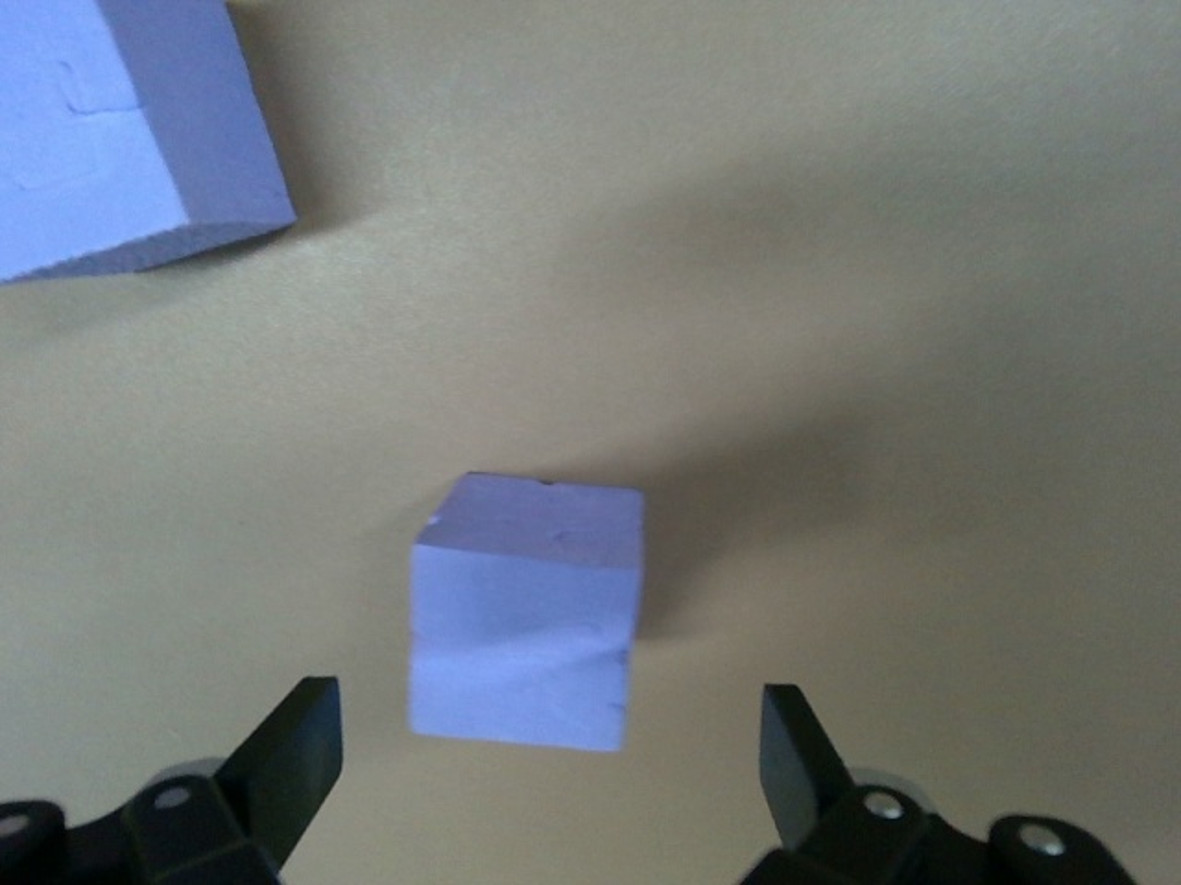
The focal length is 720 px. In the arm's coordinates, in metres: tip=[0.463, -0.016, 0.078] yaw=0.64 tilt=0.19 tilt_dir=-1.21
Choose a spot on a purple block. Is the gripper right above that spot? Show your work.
Purple block: at (526, 566)
Where the gripper would land: (563, 652)
Offset right in the picture ≈ -0.009 m
Offset up in the picture ≈ 0.025 m
Picture right, in the arm's axes = (cos(yaw), sin(yaw)) = (cos(0.64), sin(0.64)) = (0.802, 0.597)
Picture up, in the arm's axes = (-sin(yaw), cos(yaw)) = (-0.597, 0.802)
Move = offset right * picture right + offset up * picture up = -0.009 * (0.802, 0.597) + 0.025 * (-0.597, 0.802) = (-0.022, 0.015) m
Goal = tip + move = (0.463, -0.016) + (-0.022, 0.015) = (0.441, -0.001) m
Distance to move = sqrt((-0.022)^2 + 0.015^2) = 0.027 m
Lined up (within 0.02 m)? 0.027 >= 0.02, so no
